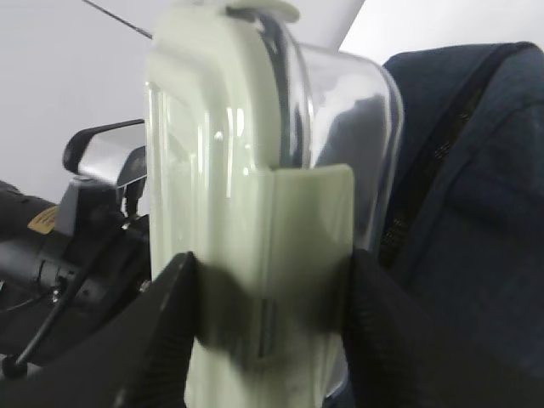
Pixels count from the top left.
Please tell me the depth of point (324, 267) as seen from the camera. Use a full sentence.
Relative to the camera, point (324, 267) sits at a depth of 98 mm.
Roughly how much farther back than point (463, 99) is point (78, 306)? Use a full sentence.
The range offset of point (78, 306) beyond point (463, 99) is 62 mm.
Which of the two, point (99, 35) or point (321, 238), is further from the camera? Use a full sentence.
Ranking point (99, 35) and point (321, 238) by depth, the farther comes out as point (99, 35).
